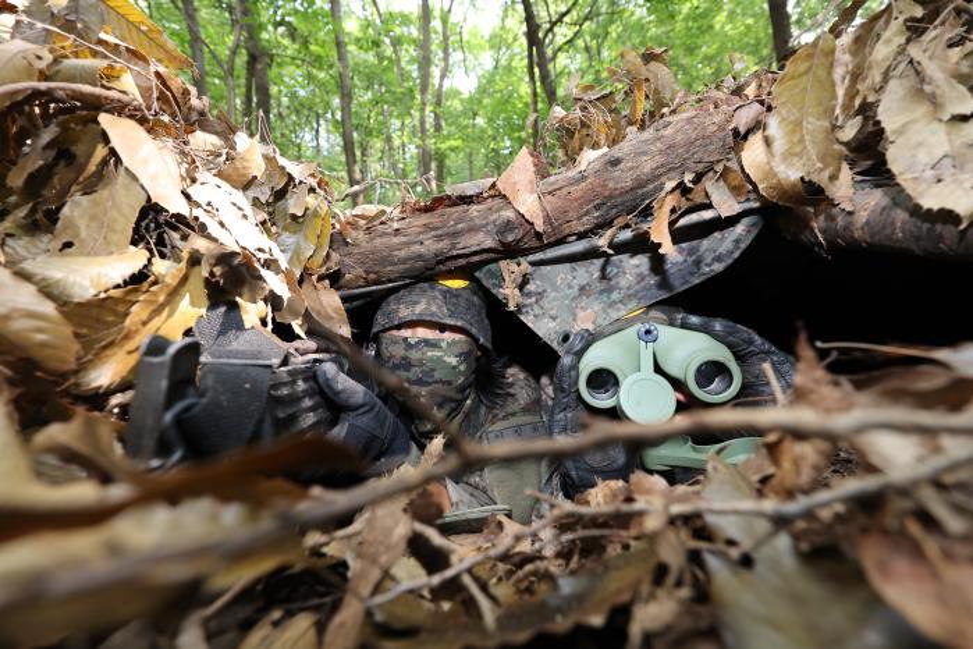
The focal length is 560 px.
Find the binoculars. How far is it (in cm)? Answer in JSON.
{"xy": [639, 378], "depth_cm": 75.5}
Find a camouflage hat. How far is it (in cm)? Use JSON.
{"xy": [437, 308], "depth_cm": 89.1}
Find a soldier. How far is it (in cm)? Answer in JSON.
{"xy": [454, 387], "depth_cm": 89.3}
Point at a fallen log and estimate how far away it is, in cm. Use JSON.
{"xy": [558, 198], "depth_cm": 89.6}
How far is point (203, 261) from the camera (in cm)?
64.5
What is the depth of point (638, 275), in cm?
90.5
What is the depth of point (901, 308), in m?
0.937
